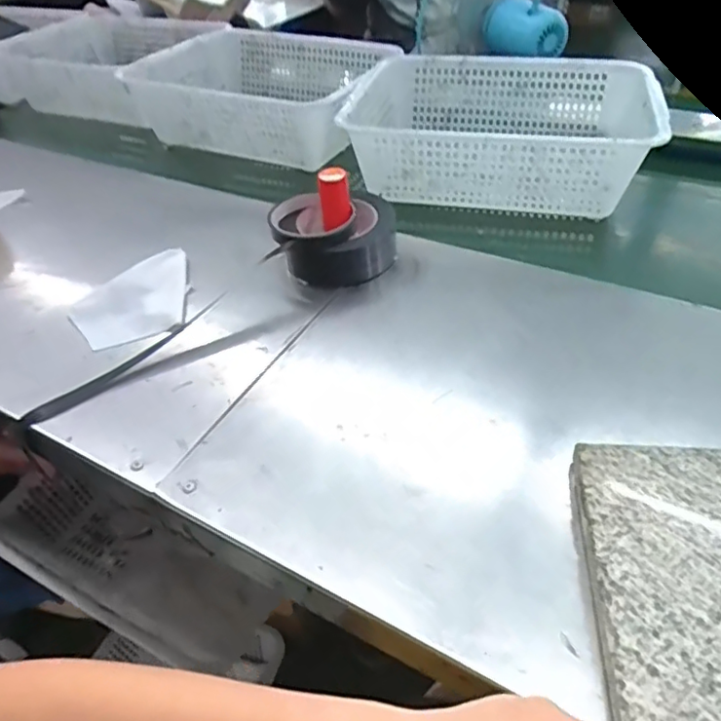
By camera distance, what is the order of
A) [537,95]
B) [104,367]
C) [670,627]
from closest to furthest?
[670,627], [104,367], [537,95]

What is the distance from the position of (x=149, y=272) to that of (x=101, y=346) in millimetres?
96

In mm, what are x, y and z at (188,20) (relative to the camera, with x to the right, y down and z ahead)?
(-341, -673, 1166)

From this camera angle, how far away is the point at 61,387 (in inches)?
21.99

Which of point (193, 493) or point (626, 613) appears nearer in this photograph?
point (626, 613)

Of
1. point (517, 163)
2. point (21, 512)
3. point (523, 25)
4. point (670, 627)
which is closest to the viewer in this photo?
point (670, 627)

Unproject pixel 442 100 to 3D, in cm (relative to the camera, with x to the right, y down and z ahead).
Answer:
(13.1, -41.4, 93.8)

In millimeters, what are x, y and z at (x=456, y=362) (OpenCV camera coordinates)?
(85, 2, 523)

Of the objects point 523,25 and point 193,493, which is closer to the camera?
point 193,493

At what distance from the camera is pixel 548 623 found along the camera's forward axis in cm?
36.2

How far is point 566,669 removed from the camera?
34.2cm

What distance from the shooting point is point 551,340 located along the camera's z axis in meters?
0.53

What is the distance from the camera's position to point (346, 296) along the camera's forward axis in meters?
0.61

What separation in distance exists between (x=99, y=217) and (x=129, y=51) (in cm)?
54.2

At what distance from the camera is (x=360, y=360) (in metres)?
0.52

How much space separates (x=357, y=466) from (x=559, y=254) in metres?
0.44

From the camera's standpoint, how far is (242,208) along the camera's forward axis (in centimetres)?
77.4

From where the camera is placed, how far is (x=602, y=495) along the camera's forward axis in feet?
1.30

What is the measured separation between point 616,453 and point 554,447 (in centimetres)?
4.9

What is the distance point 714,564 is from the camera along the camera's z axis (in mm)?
356

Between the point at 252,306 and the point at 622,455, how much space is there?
15.41 inches

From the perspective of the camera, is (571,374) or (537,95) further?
(537,95)

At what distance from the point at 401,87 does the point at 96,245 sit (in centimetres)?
54.6
